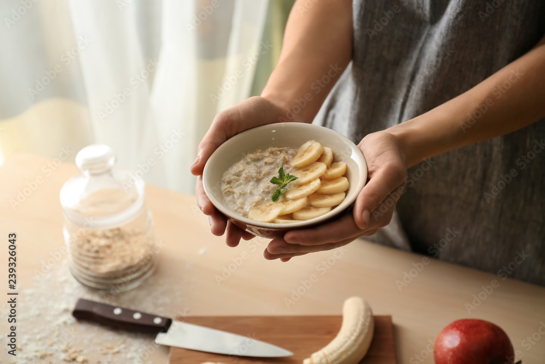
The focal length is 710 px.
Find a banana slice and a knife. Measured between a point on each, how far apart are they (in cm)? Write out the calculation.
Banana slice: pixel (310, 213), depth ≈ 63.3 cm
Knife: pixel (176, 331), depth ≈ 72.7 cm
Gap across the image ≈ 18.1 cm
Depth gap = 72.7 - 63.3 = 9.4 cm
Straight-line distance = sqrt(gap across the image^2 + depth gap^2) = sqrt(18.1^2 + 9.4^2) = 20.4 cm
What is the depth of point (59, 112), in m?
0.977
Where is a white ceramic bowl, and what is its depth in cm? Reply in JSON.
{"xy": [281, 141], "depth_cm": 70.8}
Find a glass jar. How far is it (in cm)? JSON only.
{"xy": [107, 224], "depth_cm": 78.1}
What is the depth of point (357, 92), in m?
0.819
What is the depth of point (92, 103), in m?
0.977
